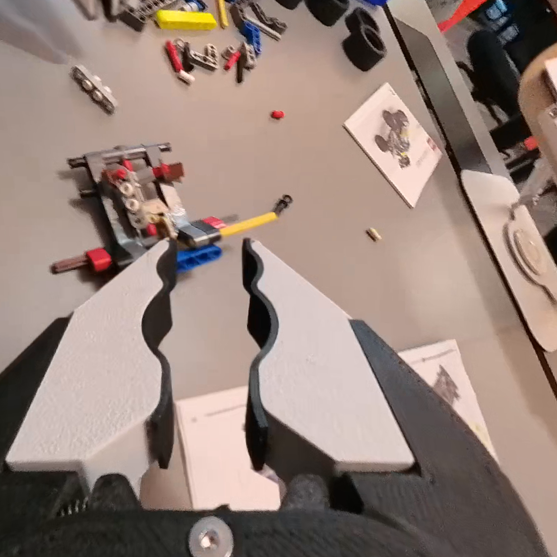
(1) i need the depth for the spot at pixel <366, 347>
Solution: About 91 mm.
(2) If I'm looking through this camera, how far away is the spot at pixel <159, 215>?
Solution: About 188 mm.
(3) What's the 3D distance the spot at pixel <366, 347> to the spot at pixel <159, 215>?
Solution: About 135 mm.
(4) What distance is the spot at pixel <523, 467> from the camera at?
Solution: About 358 mm.
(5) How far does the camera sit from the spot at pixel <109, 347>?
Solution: About 79 mm.
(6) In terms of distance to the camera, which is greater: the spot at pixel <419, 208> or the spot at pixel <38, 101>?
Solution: The spot at pixel <419, 208>.
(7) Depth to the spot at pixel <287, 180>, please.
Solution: About 291 mm.
